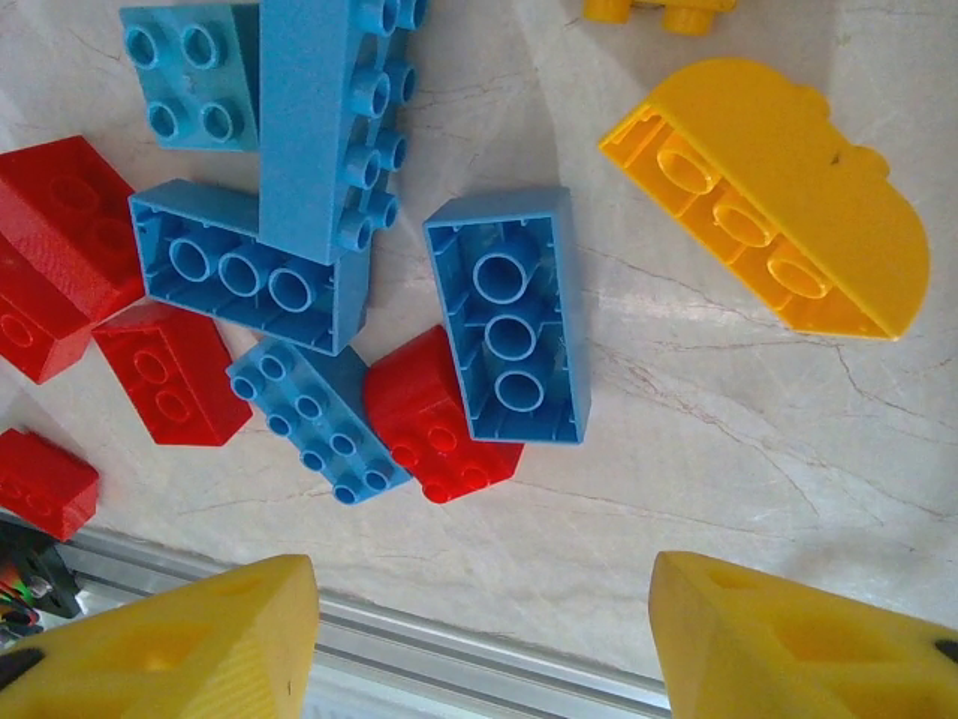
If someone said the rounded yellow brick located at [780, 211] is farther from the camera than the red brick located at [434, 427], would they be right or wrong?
Wrong.
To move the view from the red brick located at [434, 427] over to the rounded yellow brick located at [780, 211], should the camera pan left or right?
Right.
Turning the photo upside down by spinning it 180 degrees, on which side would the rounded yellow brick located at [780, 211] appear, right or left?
Left.
